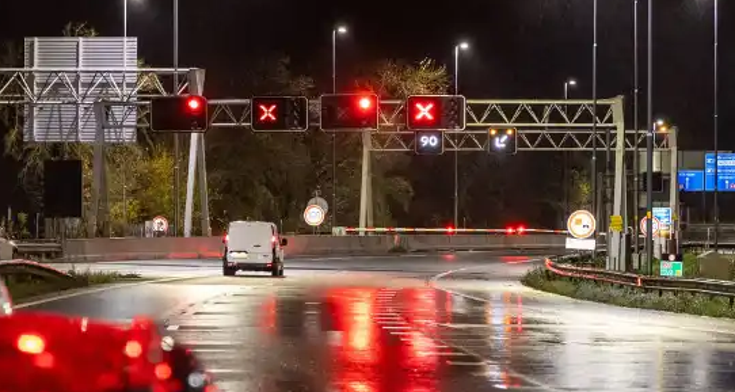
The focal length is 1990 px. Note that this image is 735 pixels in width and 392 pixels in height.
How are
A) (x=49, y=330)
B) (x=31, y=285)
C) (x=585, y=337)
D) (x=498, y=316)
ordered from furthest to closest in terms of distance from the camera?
(x=31, y=285) > (x=498, y=316) > (x=585, y=337) > (x=49, y=330)

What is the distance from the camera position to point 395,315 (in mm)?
37524

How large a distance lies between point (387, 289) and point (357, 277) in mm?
11025

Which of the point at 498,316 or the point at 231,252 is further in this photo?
the point at 231,252

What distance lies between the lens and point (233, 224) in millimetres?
64453

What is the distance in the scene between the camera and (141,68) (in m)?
70.5

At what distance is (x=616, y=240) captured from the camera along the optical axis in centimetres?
5827

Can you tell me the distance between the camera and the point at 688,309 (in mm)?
42023

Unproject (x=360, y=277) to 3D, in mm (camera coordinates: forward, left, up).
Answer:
(62249, 231, -2538)

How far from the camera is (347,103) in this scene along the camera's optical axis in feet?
231

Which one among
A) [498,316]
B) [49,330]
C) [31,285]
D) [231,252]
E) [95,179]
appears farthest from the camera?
[95,179]

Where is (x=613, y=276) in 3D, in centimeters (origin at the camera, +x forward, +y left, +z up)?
(4993, -618, -201)

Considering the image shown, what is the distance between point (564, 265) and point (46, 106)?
2275cm

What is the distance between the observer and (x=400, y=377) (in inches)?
885

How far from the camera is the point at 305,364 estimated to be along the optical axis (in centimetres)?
2433

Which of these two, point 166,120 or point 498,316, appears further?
point 166,120

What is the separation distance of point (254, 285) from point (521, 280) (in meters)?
12.2

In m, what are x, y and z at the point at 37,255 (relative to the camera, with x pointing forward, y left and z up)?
(74.76, 12.35, -2.23)

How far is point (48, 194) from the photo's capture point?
167ft

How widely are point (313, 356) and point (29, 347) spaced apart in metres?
22.6

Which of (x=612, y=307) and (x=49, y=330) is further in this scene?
(x=612, y=307)

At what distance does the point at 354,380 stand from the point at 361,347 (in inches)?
227

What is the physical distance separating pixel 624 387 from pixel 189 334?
394 inches
